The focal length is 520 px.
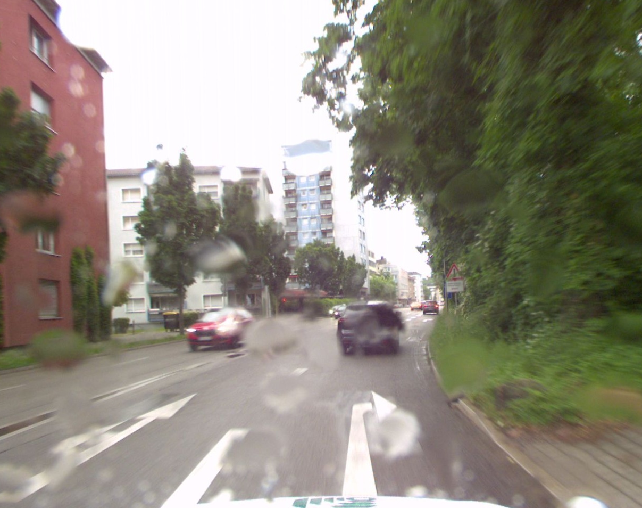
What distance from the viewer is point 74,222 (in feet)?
82.7

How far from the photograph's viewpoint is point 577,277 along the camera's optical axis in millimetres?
6755

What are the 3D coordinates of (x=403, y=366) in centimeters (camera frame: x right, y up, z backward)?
(194, -261, -1188)

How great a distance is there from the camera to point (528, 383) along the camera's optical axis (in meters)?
5.90

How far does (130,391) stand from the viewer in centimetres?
934

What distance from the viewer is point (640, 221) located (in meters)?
7.48

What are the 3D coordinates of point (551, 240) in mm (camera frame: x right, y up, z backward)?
(3743, 197, -8395)

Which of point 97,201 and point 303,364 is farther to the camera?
point 97,201

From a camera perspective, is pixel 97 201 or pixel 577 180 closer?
pixel 577 180

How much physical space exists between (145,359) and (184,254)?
1226cm

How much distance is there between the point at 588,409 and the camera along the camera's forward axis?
5.57m

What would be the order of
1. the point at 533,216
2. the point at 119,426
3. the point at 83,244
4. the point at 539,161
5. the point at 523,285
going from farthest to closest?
the point at 83,244 → the point at 523,285 → the point at 533,216 → the point at 539,161 → the point at 119,426

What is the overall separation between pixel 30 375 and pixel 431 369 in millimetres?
10356

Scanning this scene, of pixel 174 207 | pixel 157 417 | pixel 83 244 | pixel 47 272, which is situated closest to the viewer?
pixel 157 417

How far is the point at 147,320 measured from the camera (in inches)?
2044

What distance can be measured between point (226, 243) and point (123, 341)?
50.6ft

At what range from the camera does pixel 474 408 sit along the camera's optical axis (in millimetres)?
6702

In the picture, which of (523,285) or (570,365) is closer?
(570,365)

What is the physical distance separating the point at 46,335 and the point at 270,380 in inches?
617

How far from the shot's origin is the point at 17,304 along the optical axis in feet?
64.9

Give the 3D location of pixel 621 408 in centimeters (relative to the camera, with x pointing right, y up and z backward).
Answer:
(325, -166, -542)

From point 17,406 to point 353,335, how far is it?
8.66 m

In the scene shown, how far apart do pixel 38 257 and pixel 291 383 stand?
53.9 ft
